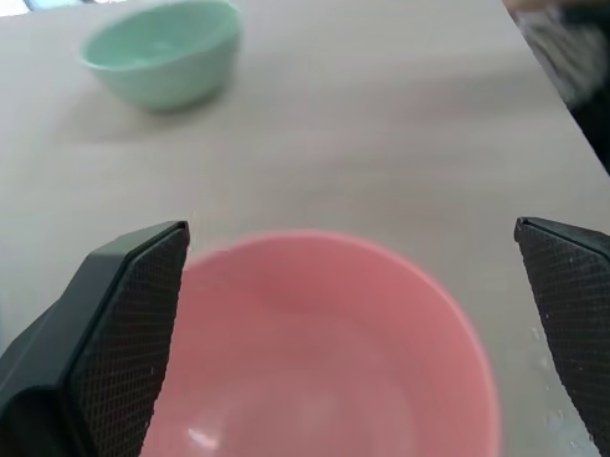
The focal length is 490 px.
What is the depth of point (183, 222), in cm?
10.3
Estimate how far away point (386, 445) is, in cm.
18.1
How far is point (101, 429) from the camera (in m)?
0.063
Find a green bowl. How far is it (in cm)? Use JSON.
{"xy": [160, 47], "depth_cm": 45.8}
